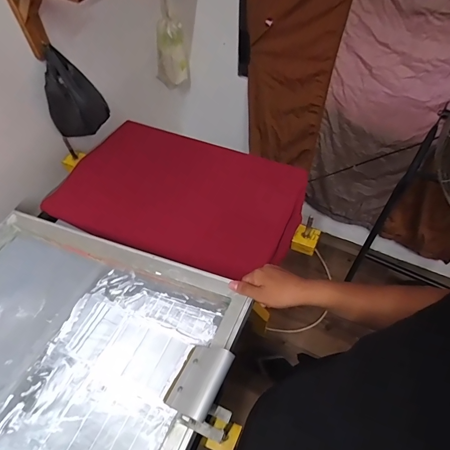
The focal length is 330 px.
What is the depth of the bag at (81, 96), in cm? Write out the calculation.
Endpoints: (45, 50), (108, 118)
Actual size ≈ 25.9 cm
Apparent size = √((108 - 45)² + (118 - 50)²) = 93 px
Depth = focal length · actual size / apparent size = 330 · 25.9 / 93 = 91.9 cm
